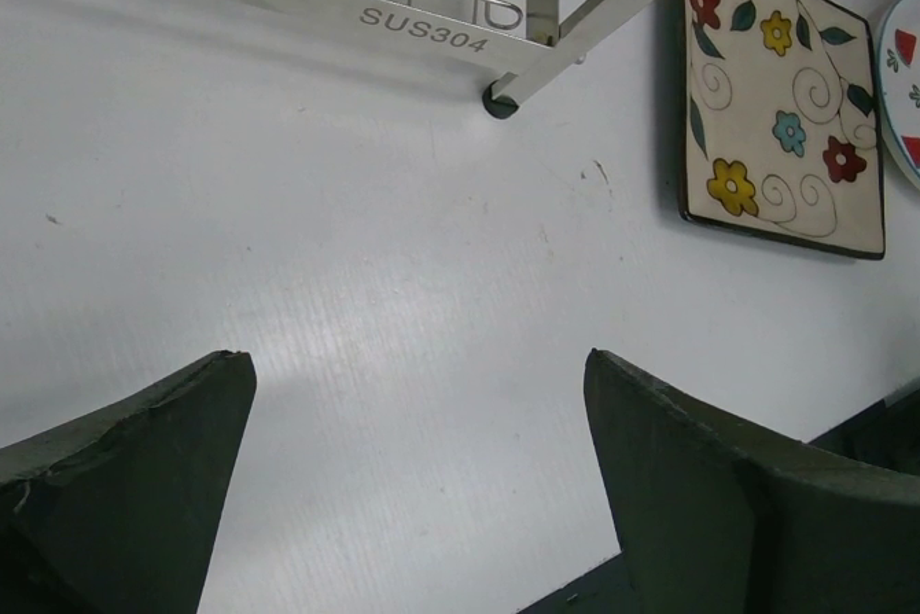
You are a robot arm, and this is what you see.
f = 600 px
Q1. From the wrist camera, does the square floral cream plate at (782,180) show up left or right of the gripper?
A1. Right

Q2. Guess how far the square floral cream plate at (782,180) is from the lens.
A2. About 446 mm

